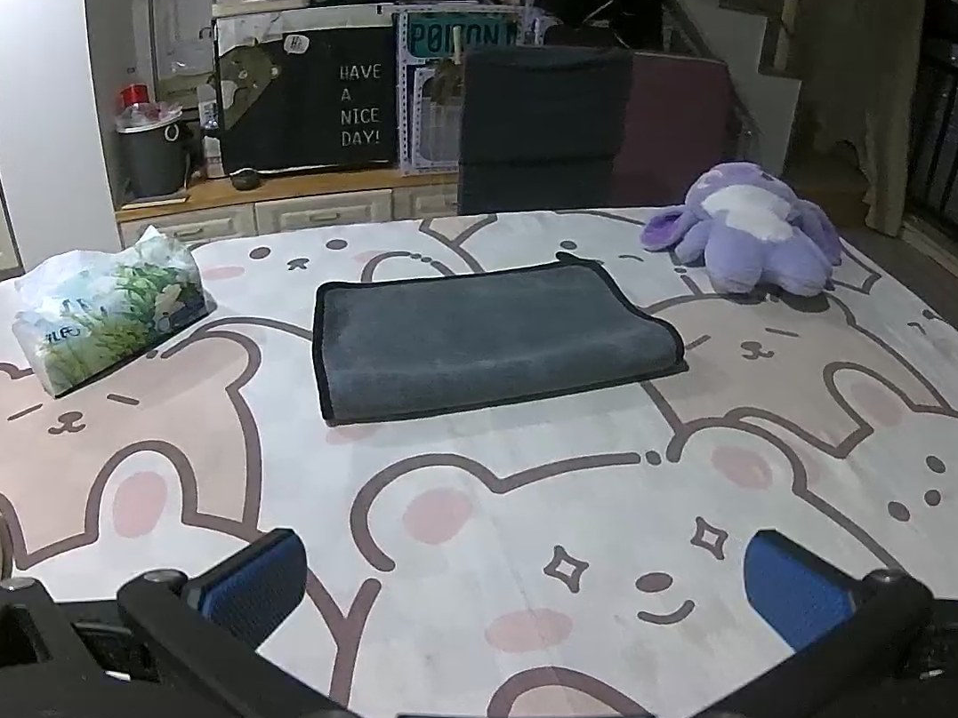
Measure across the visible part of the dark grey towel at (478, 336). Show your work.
Physical size ~ 29.8 cm
Edge pixels: (313, 357), (650, 316)
Apparent size = sqrt((650 - 313)**2 + (357 - 316)**2) = 339 px
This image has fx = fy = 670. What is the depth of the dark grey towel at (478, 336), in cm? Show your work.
Distance from the camera = focal length * physical size / apparent size = 670 * 29.8 / 339 = 58.9 cm
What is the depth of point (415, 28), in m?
1.912
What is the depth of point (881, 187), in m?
2.753
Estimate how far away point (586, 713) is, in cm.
32.2
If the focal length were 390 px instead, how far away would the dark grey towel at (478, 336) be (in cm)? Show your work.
Distance from the camera = focal length * physical size / apparent size = 390 * 29.8 / 339 = 34.3 cm
